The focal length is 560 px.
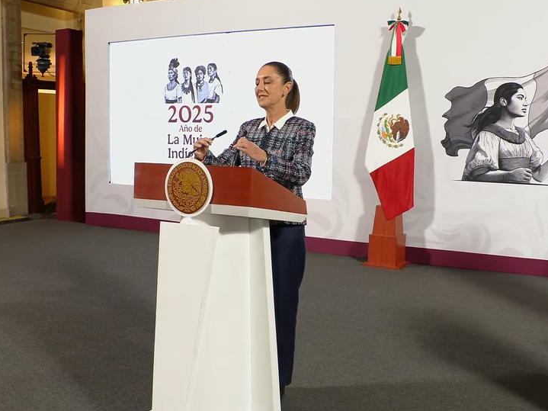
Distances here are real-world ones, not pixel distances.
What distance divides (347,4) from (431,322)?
3.48 metres

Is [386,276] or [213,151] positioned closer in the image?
[386,276]

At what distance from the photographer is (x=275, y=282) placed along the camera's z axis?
223 centimetres

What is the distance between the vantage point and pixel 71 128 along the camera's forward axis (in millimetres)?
7662

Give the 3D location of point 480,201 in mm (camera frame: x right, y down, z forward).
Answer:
(1953, -36, 5295)

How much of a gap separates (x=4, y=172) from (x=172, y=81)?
314 cm

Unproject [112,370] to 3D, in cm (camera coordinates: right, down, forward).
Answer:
(-81, 82, 281)

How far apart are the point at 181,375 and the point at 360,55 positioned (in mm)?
4681

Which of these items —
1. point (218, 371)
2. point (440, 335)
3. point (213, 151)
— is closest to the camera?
point (218, 371)

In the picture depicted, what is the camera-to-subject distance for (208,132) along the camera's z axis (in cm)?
657

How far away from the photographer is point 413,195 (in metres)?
5.34

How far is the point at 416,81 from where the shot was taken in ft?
17.9

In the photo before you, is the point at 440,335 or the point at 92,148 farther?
the point at 92,148

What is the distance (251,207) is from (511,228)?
4.34 meters

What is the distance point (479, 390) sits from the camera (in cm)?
266

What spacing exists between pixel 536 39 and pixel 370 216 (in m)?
2.23

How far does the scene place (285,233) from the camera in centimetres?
220

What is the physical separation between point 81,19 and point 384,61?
18.9 feet

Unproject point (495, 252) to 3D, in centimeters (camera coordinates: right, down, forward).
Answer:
(210, 44, 529)

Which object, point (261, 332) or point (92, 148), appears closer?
point (261, 332)

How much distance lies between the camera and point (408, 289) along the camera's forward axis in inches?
179

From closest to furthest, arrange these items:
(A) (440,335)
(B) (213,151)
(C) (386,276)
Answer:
(A) (440,335) < (C) (386,276) < (B) (213,151)

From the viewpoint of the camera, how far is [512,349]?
323 cm
